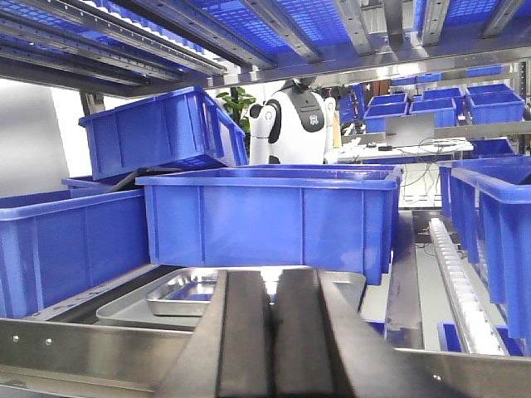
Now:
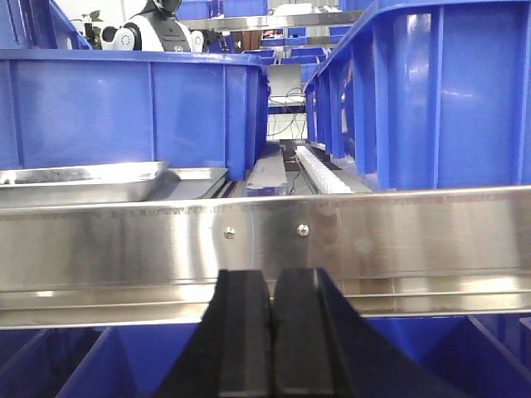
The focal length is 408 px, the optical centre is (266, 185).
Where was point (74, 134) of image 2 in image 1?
[242, 239]
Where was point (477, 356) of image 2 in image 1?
out of view
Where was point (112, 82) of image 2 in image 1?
[272, 201]
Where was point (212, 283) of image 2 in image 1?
out of view
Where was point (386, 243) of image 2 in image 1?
out of view
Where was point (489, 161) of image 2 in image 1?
out of view
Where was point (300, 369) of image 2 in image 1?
on the gripper
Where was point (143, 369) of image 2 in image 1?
out of view
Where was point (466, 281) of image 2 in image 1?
out of view
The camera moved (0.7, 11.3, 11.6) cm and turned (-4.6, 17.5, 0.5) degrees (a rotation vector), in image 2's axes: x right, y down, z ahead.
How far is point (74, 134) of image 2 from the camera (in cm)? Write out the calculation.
In image 1: (242, 239)
Lens distortion: small
With the camera's turn undone = (242, 239) rotated by (4.6, -17.5, -0.5) degrees = (111, 209)
Disparity in y = 209 - 134 = 75 px
Pixels from centre = 209 - 185 = 24 px
Depth = (focal length × move down - pixels from centre × move ahead) / disparity = (408 × 11.3 - 24 × 11.6) / 75 = (4610.4 - 278.4) / 75 = 4332 / 75 = 57.8 cm
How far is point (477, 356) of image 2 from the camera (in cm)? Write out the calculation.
In image 1: out of view, so can't triangulate
Depth ≈ 82.2 cm
